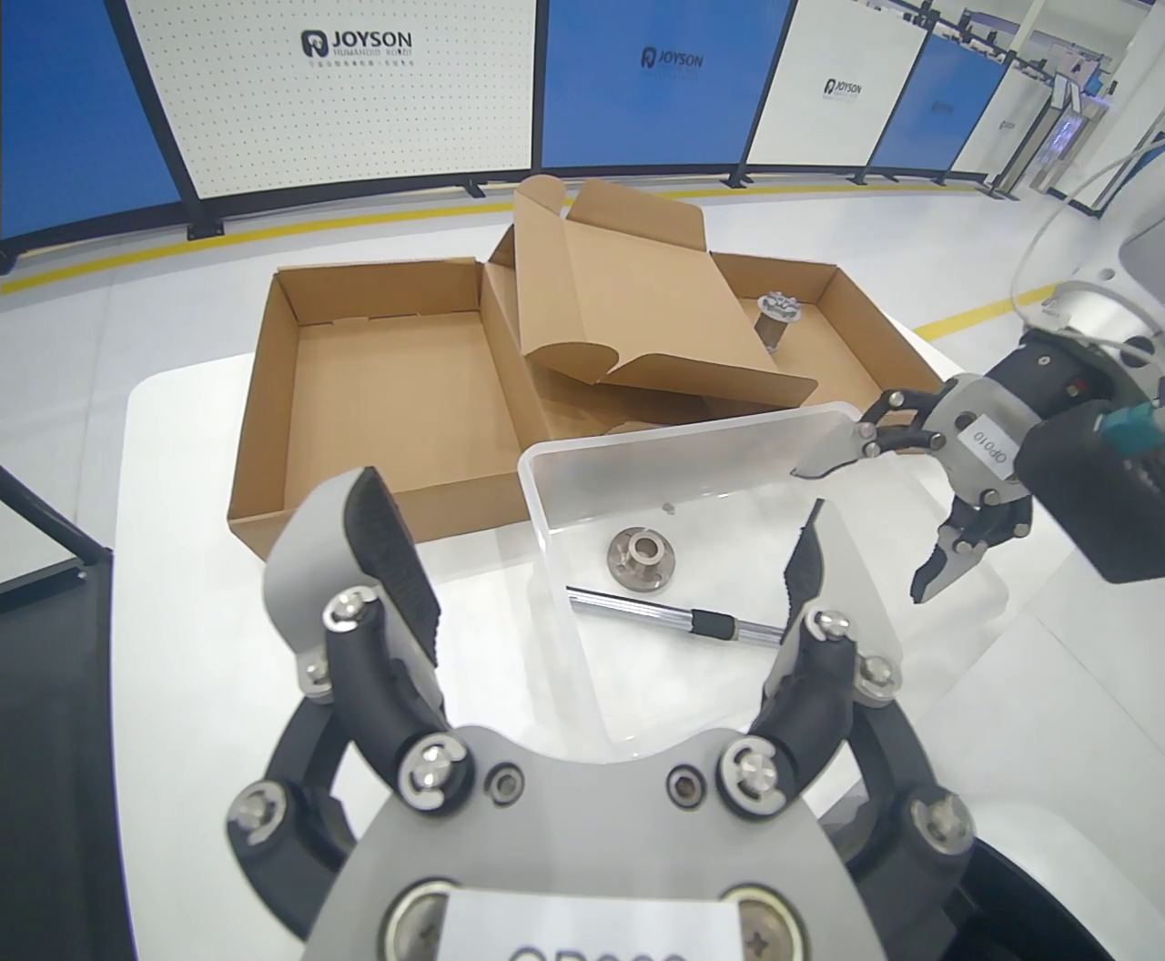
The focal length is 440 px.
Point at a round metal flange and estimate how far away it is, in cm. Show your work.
Position in the image: (641, 559)
Edge pixels: (607, 559), (674, 559)
Size in the image = 674 - 607 = 67 px
True size ~ 5.6 cm
Distance = focal length * true size / size in the image = 440 * 5.6 / 67 = 36.8 cm
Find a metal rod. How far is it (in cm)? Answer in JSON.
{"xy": [644, 612], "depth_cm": 33.6}
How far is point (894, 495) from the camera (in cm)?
35.2
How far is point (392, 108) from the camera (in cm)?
156.3
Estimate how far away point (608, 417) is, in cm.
38.3
